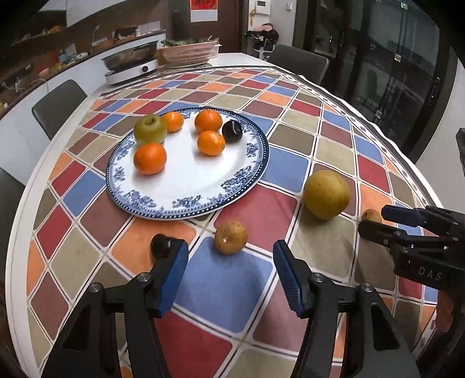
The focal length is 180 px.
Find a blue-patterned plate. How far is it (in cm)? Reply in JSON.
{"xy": [186, 203], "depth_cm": 16.5}
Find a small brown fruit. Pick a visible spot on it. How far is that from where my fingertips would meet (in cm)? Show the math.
Where the fingertips would meet: at (230, 244), depth ≈ 13.1 cm
Small brown fruit: at (231, 237), depth ≈ 13.4 cm
Forward = object depth − fingertip depth = 13.4 − 13.1 = 0.3 cm
Right of the fingertips ≈ 0.1 cm
Down from the fingertips ≈ -0.5 cm
Total distance = √(forward² + right² + down²) = √(0.3² + 0.1² + (-0.5)²) = 0.6 cm
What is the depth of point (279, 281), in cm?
13.3
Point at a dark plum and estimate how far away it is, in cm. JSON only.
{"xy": [160, 246], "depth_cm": 12.9}
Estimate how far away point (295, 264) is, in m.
0.088
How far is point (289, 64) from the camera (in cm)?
60.3
